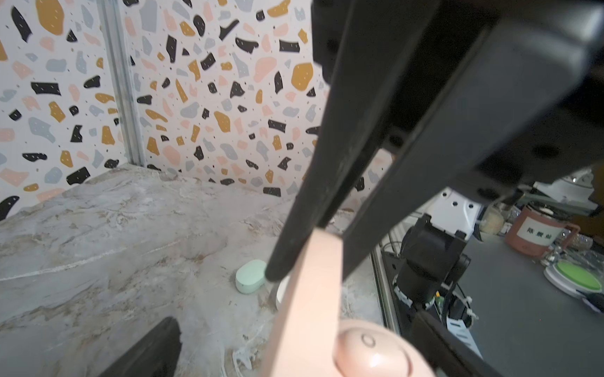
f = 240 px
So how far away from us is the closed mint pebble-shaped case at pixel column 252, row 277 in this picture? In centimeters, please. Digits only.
37.7
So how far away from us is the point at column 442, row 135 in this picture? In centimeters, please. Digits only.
5.5
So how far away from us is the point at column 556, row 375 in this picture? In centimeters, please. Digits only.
34.9
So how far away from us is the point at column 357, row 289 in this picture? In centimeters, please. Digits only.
42.6
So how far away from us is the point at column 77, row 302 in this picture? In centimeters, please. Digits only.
31.5
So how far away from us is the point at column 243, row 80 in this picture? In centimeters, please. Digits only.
63.4
